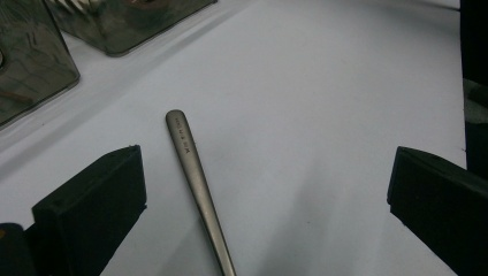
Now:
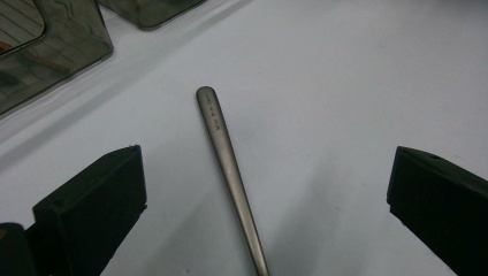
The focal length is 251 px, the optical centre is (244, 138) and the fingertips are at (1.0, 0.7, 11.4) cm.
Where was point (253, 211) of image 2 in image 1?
[224, 232]
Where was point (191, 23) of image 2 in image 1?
[160, 48]
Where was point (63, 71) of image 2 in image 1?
[26, 102]
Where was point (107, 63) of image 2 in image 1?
[74, 91]
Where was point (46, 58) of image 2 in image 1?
[7, 89]
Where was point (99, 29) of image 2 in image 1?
[64, 57]
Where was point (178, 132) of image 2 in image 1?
[148, 158]
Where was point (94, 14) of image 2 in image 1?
[58, 43]
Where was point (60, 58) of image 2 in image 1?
[22, 88]
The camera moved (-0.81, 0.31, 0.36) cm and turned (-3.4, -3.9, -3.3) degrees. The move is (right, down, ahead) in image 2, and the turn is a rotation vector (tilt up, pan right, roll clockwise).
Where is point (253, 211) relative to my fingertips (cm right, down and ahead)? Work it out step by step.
Same point in image 1: (224, 232)
Lens distortion: small
With the camera's turn undone = (224, 232) rotated by (3.4, 3.9, 3.3) degrees = (237, 214)
Disparity in x = 237 - 253 = -16 px
Pixels from centre = 237 - 244 = -7 px
Depth = (focal length × move right - pixels from centre × move ahead) / disparity = (251 × (-0.81) - (-7) × 0.36) / (-16) = (-203.31 - (-2.52)) / (-16) = -200.79 / (-16) = 12.5 cm
Right of the camera = (x - centre x) × depth / focal length = (253 - 244) × 12.5 / 251 = 0.4 cm
Down from the camera = (y - centre y) × depth / focal length = (211 - 138) × 12.5 / 251 = 3.6 cm
Offset = (right, down, depth) - fingertips = (0.4, 3.6, 12.5) - (1.0, 0.7, 11.4) = (-0.6, 2.9, 1.1) cm
Between the fingers? no
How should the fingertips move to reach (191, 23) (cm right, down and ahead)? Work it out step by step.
Same point in image 1: (160, 48)
Lens distortion: small
With the camera's turn undone = (160, 48) rotated by (3.4, 3.9, 3.3) degrees = (183, 29)
Disparity in x = 183 - 191 = -8 px, too small to triangulate
Depth by eye ≈ 21.0 cm
Right of the camera = (x - centre x) × depth / focal length = (191 - 244) × 21.0 / 251 = -4.4 cm
Down from the camera = (y - centre y) × depth / focal length = (23 - 138) × 21.0 / 251 = -9.6 cm
Offset = (right, down, depth) - fingertips = (-4.4, -9.6, 21.0) - (1.0, 0.7, 11.4) = (-5.4, -10.3, 9.6) cm
Between the fingers? no
